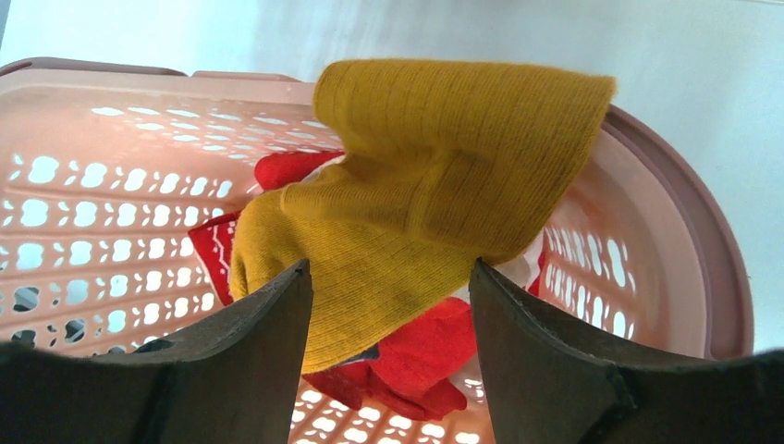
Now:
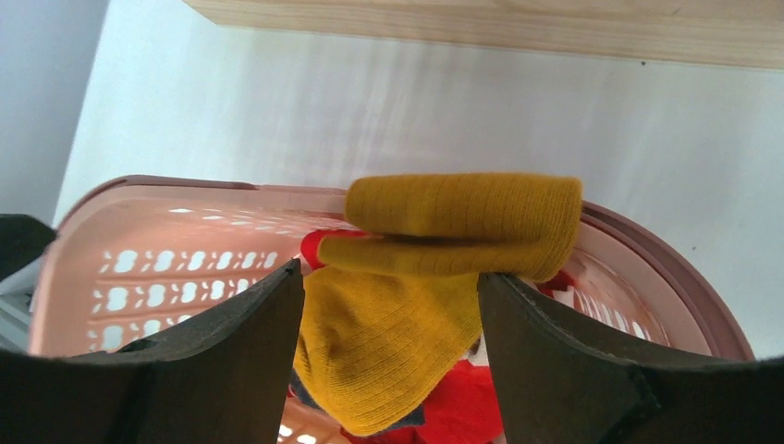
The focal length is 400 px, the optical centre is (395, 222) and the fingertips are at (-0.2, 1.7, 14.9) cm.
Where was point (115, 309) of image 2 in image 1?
[32, 224]
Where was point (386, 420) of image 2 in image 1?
[330, 361]
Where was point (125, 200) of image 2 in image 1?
[27, 87]
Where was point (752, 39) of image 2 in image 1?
out of view
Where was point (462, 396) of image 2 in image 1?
[421, 331]
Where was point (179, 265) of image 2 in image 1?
[114, 182]
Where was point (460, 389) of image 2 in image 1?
[419, 325]
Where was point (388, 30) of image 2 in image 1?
out of view
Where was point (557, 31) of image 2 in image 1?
out of view
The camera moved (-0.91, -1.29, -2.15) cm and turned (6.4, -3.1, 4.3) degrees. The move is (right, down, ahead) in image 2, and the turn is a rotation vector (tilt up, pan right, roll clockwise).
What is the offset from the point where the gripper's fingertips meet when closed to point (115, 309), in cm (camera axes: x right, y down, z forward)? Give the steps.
Match in image 1: (32, 224)
Lens distortion: small
With the camera's turn undone = (32, 224) rotated by (-6.4, 3.1, -4.3) degrees = (69, 293)
Shift in x = 69 − 115 = -46 px
Pixels from centre = 69 − 395 = -326 px
Depth = (focal length × move right − pixels from centre × move ahead) / shift = (400 × (-0.91) − (-326) × (-2.15)) / (-46) = (-364 − 700.9) / (-46) = -1064.9 / (-46) = 23.2 cm
Right of the camera ≈ -16.4 cm
Down from the camera ≈ 5.1 cm
From the fingertips = (right, down, depth) − fingertips = (-16.4, 5.1, 23.2) − (-0.2, 1.7, 14.9) = (-16.2, 3.4, 8.3) cm
Would the fingertips close on that exact spot? no
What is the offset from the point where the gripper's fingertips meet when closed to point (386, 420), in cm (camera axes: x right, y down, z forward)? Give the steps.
Match in image 1: (330, 361)
Lens distortion: small
With the camera's turn undone = (330, 361) rotated by (-6.4, 3.1, -4.3) degrees = (362, 416)
Shift in x = 362 − 386 = -24 px
Pixels from centre = 362 − 395 = -33 px
Depth = (focal length × move right − pixels from centre × move ahead) / shift = (400 × (-0.91) − (-33) × (-2.15)) / (-24) = (-364 − 70.95) / (-24) = -434.95 / (-24) = 18.1 cm
Right of the camera = (x − centre x) × depth / focal length = (386 − 395) × 18.1 / 400 = -0.4 cm
Down from the camera = (y − centre y) × depth / focal length = (420 − 222) × 18.1 / 400 = 9.0 cm
From the fingertips = (right, down, depth) − fingertips = (-0.4, 9.0, 18.1) − (-0.2, 1.7, 14.9) = (-0.2, 7.3, 3.2) cm
Would the fingertips close on that exact spot? no
